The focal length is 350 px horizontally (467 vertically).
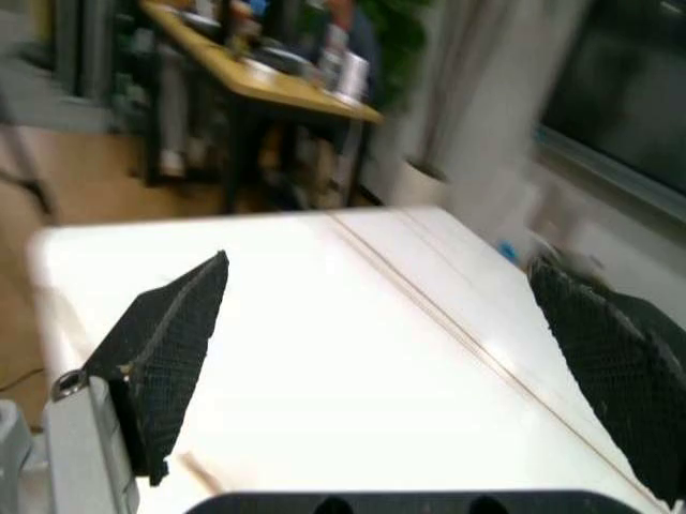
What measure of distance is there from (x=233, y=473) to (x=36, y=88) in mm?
3269

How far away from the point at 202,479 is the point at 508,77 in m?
2.581

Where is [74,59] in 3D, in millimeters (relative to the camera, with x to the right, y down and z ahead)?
(-1895, -1084, 2483)

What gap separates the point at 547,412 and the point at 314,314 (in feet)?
0.999

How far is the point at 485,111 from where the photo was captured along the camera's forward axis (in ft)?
7.913

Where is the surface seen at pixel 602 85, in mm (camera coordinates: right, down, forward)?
(1411, -703, 1839)

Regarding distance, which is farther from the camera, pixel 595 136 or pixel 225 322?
pixel 595 136

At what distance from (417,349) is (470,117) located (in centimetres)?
238.1

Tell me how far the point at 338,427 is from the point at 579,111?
2.225 metres

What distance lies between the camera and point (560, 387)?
0.484 metres

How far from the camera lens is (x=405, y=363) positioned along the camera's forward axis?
409 mm

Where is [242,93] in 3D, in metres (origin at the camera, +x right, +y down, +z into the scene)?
(-0.343, -0.448, 1.244)

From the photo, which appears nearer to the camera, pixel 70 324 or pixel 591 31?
pixel 70 324

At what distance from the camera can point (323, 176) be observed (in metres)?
2.461

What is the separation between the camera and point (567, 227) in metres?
1.625

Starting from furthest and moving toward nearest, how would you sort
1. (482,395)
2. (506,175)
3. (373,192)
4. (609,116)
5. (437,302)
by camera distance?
(373,192), (506,175), (609,116), (437,302), (482,395)

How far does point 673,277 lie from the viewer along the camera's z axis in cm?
180.1

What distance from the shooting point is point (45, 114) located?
2.291 metres

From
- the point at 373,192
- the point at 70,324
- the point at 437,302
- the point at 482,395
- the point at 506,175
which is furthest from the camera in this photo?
the point at 373,192

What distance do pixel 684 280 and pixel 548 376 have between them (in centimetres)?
195.3

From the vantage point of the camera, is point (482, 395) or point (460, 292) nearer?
point (482, 395)

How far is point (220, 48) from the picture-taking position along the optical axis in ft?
5.046

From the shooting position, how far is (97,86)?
258.2 cm
